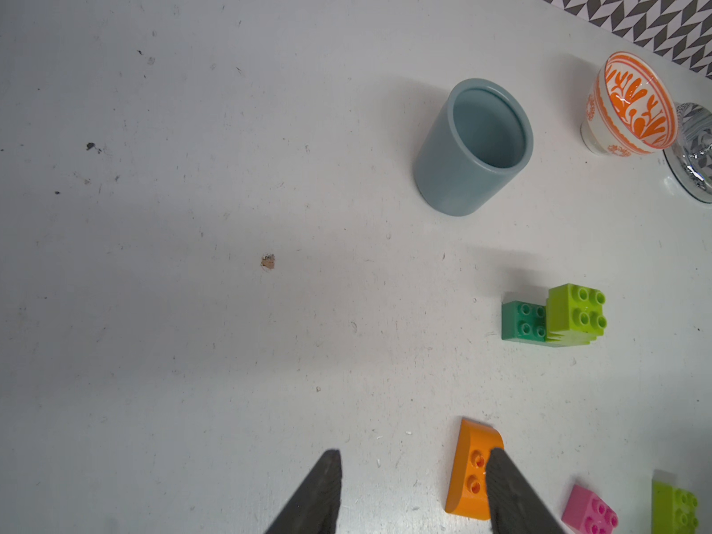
I'm aiming for the orange brick @ (470, 472): left or right from here?
Answer:
The answer is right.
For this image, determine the depth of the orange brick @ (470, 472). I need it in cm.
Answer:
23 cm, roughly.
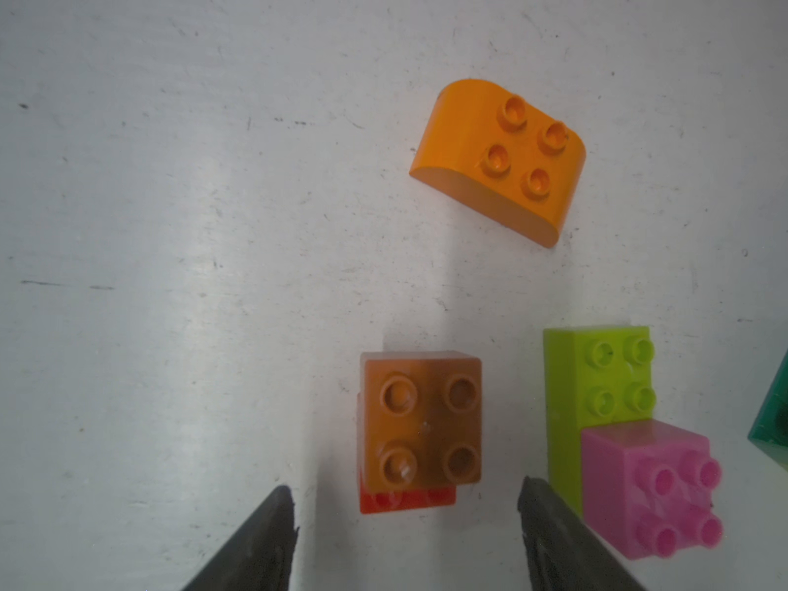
I'm aiming for the pink brick @ (657, 486): left or right from here?
Answer:
The answer is right.
For this image, determine the depth of the curved orange brick @ (499, 158). I need it in cm.
Answer:
11 cm, roughly.
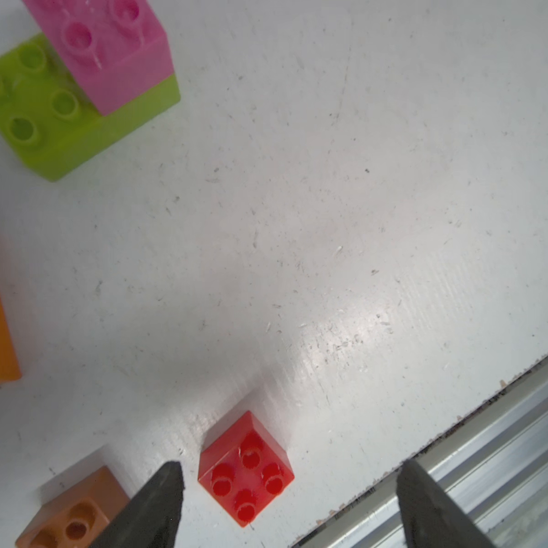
I'm aiming for the lime oblong brick @ (38, 109): left or right from here?
Answer:
The answer is left.
For this image, determine the depth of the pink square brick @ (114, 52). I need it in cm.
Answer:
10 cm, roughly.
